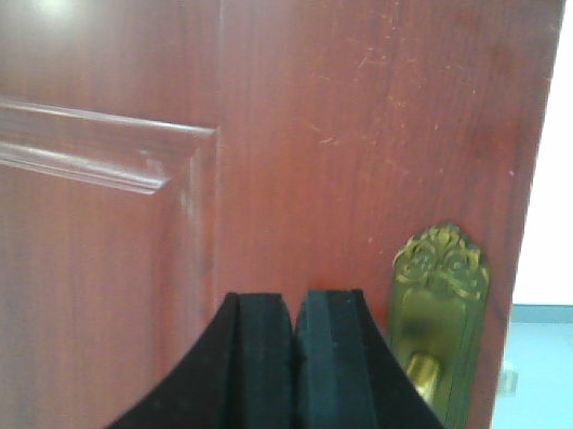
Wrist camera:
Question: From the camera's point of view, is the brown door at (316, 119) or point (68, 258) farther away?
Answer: point (68, 258)

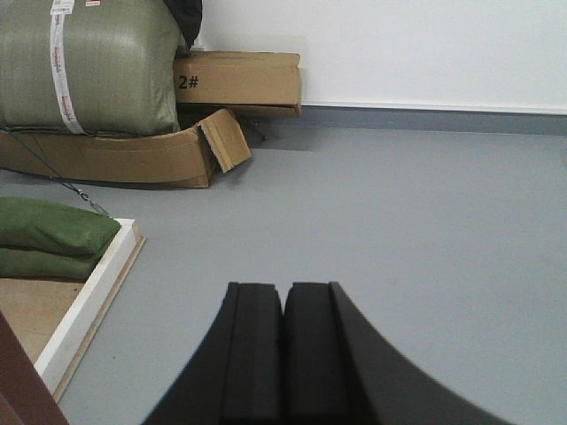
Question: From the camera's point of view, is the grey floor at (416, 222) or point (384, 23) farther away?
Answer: point (384, 23)

